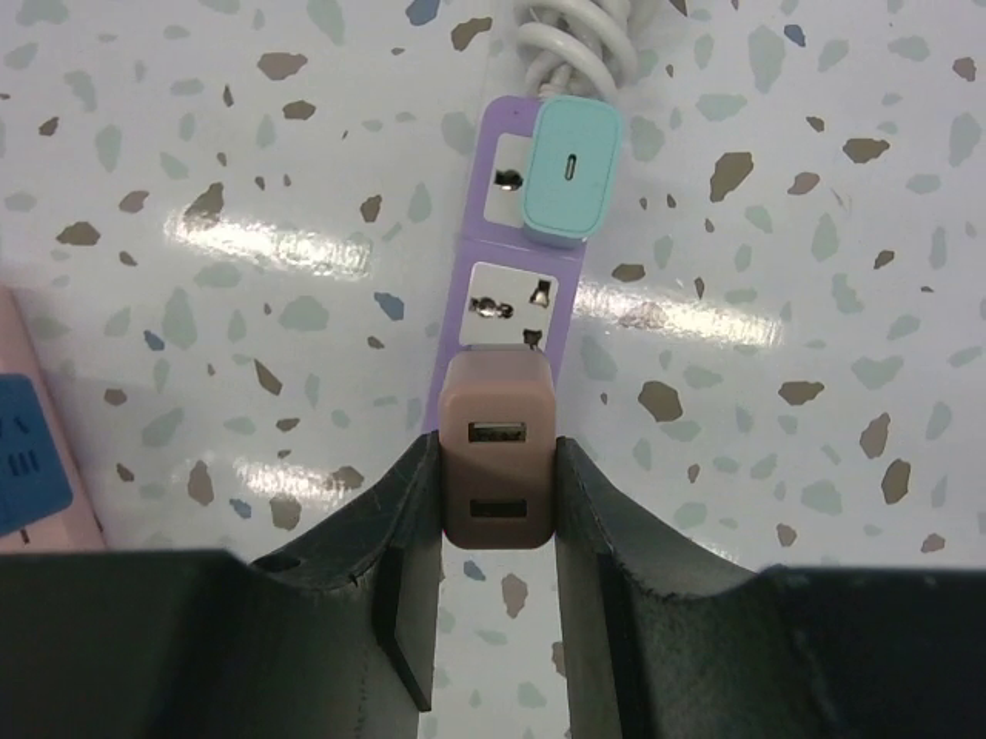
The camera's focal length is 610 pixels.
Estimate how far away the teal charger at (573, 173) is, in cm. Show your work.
True size ≈ 2.7 cm
Endpoints: (529, 164), (612, 181)
Size in the image = √((612 − 529)² + (181 − 164)²) = 85 px
Distance = focal length × true size / size in the image = 610 × 2.7 / 85 = 19.4 cm
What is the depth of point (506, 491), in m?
0.134
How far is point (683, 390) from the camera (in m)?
0.269
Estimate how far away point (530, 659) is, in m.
0.281
